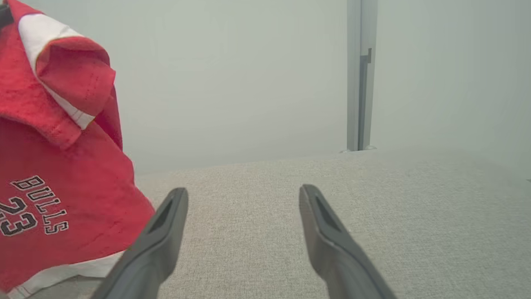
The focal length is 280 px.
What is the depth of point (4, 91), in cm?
19.6
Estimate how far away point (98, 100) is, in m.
0.225
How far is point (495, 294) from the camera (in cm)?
21.3
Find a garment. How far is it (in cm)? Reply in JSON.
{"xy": [43, 193], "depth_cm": 24.1}
